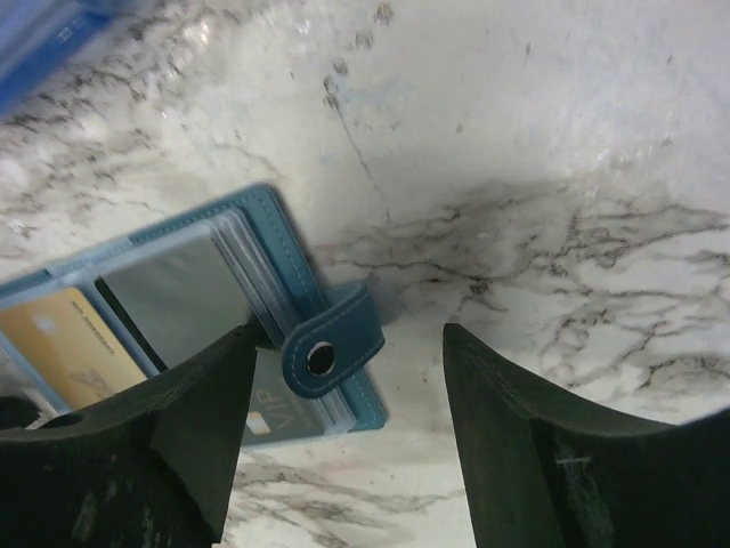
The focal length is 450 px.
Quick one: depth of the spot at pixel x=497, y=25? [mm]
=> around 106 mm
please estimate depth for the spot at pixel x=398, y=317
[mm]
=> around 153 mm
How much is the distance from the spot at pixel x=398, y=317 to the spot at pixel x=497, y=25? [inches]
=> around 3.5 in
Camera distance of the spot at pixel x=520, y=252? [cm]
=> around 13.3 cm
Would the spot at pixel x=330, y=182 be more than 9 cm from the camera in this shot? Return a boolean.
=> true
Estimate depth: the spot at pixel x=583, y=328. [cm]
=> around 14.1 cm
